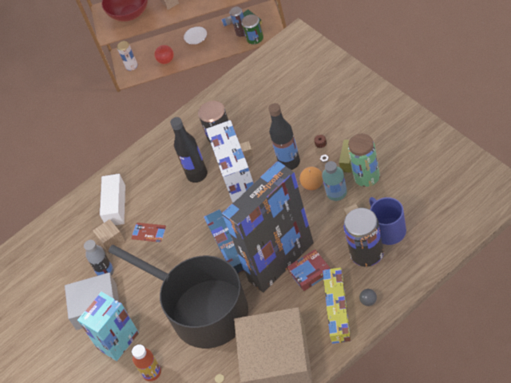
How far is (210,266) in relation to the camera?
8.787 feet

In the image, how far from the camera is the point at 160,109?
439.4 cm

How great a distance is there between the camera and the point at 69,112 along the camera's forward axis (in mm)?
4482

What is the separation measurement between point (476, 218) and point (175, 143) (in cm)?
79.8

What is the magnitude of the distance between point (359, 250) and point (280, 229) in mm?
201

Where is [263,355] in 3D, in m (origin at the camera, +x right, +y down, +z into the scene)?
(0.019, 0.379, 2.477)

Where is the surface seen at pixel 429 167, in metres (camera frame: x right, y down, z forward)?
(0.456, -0.062, 2.806)

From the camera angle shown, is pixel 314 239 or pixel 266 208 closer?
pixel 266 208

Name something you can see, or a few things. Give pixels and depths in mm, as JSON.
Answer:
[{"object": "box", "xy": [223, 239], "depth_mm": 2753}]

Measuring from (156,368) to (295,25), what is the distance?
1167 millimetres

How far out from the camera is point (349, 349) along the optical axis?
254.8 cm

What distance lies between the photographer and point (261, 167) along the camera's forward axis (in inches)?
114.68

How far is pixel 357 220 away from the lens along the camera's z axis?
2.575 m

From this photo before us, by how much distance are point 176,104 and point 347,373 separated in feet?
4.667

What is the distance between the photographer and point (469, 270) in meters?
3.690

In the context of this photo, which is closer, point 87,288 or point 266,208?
point 266,208

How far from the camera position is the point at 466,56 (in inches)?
167.07

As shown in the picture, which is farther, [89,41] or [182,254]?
[89,41]
